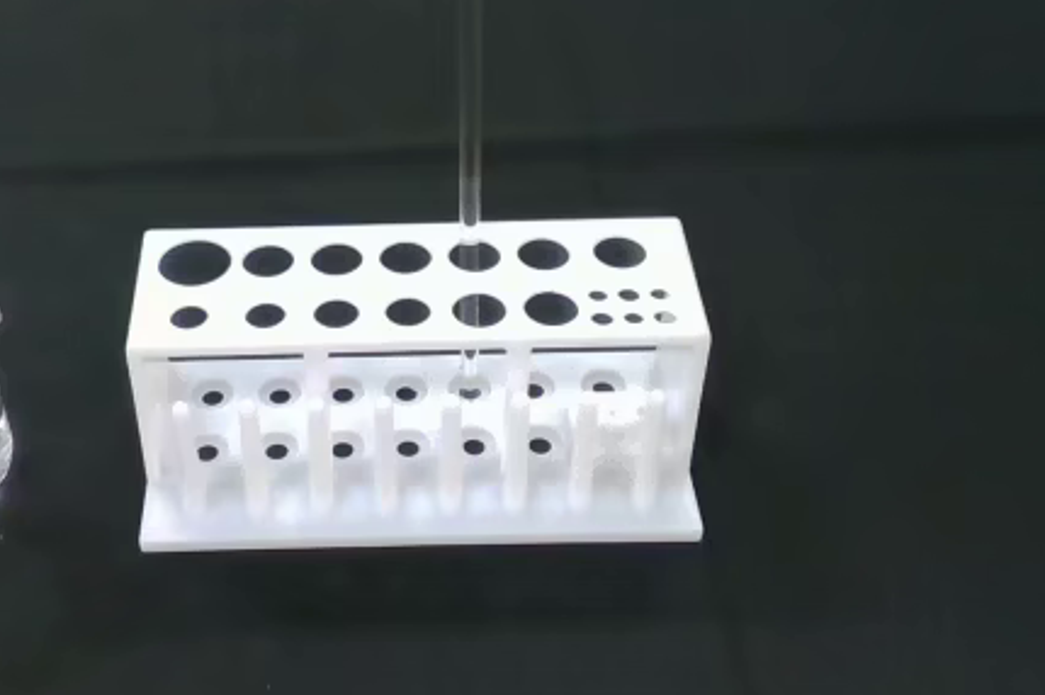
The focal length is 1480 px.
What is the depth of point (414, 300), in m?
0.60
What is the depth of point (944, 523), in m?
0.61
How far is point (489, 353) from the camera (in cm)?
59.6
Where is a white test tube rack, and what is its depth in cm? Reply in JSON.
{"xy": [419, 380], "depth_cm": 60.7}
